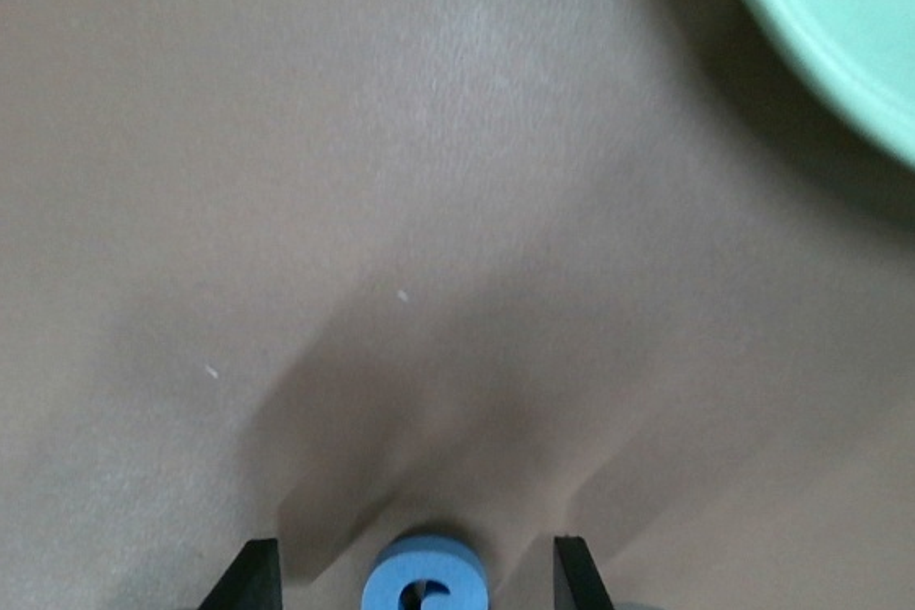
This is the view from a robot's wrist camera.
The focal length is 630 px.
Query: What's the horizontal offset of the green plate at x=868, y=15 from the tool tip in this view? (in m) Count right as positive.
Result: 0.102
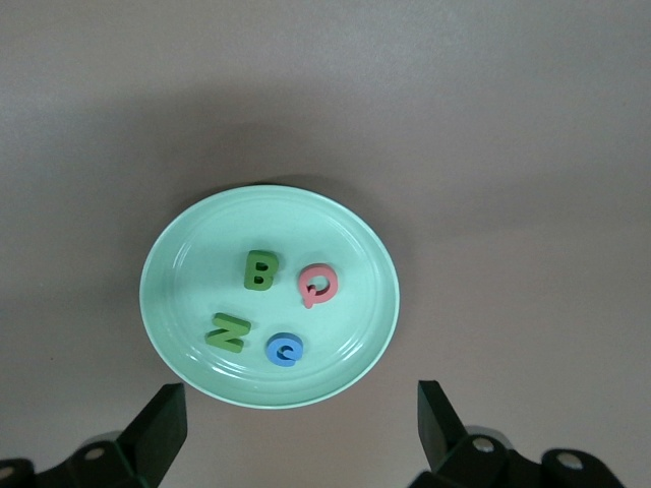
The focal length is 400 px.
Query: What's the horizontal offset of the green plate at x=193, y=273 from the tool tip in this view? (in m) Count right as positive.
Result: -0.094
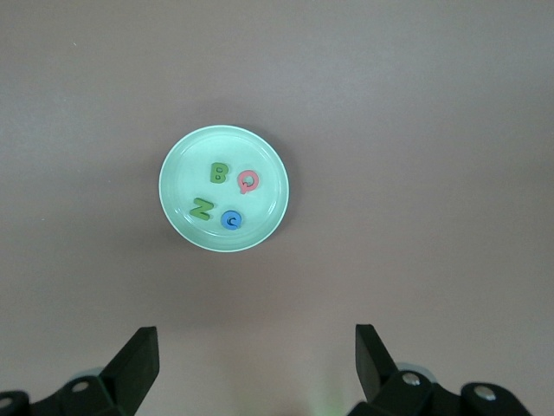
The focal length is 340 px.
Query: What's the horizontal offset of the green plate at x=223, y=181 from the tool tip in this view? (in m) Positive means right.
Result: -0.072
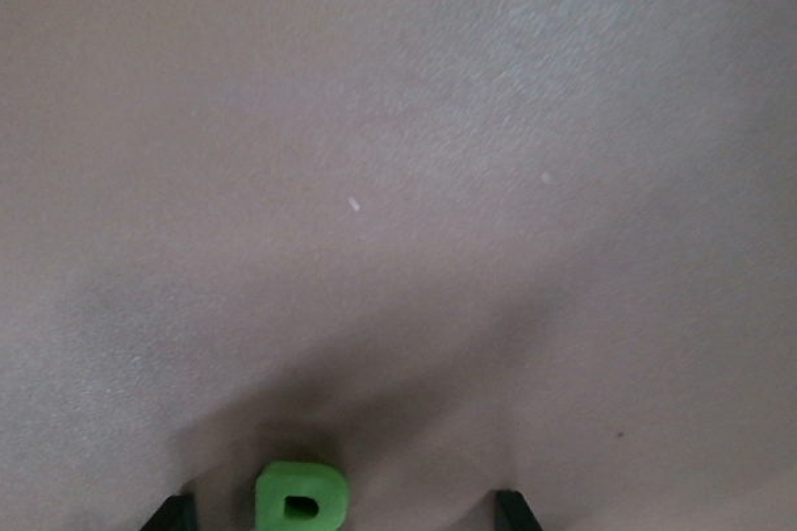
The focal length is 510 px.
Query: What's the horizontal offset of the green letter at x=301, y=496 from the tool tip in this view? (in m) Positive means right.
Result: -0.012
